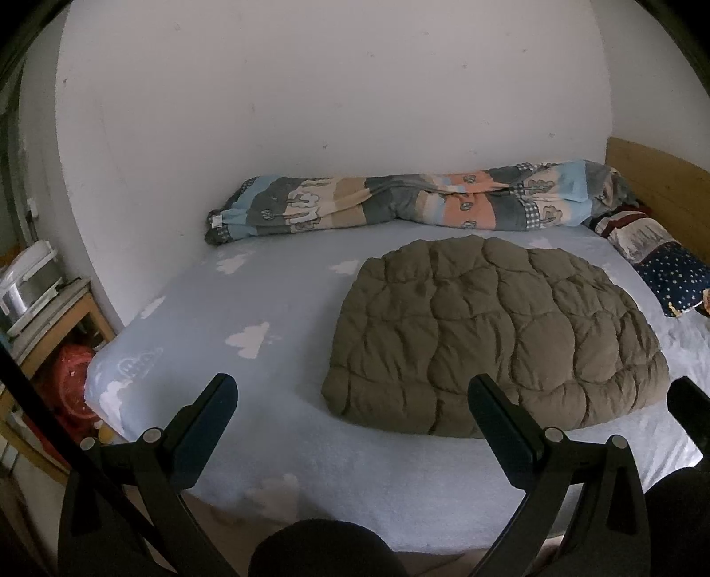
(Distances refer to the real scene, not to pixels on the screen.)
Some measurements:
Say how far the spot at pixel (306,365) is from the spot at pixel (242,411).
0.127 m
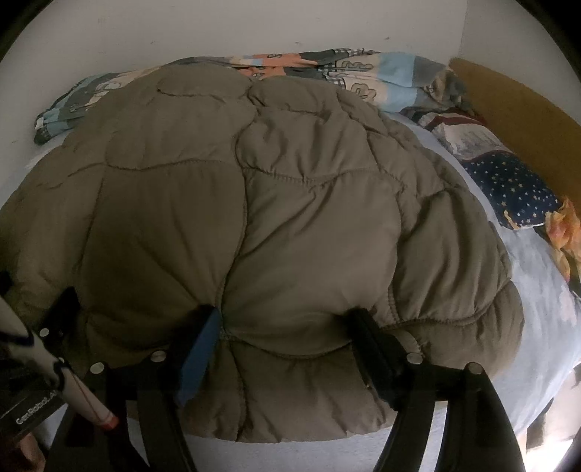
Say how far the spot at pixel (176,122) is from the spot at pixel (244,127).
0.047 m
